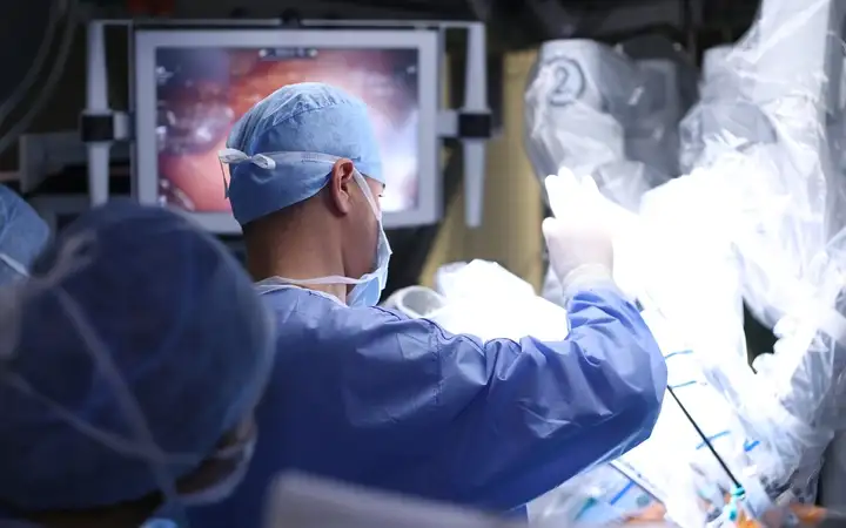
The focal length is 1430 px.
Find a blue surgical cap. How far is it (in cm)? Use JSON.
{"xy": [299, 134], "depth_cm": 183.4}
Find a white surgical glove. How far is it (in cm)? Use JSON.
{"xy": [578, 234], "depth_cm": 191.0}
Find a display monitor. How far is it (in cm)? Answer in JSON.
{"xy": [261, 66], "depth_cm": 264.6}
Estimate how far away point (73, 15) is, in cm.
272.7
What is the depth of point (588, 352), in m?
1.694
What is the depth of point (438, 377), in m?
1.665
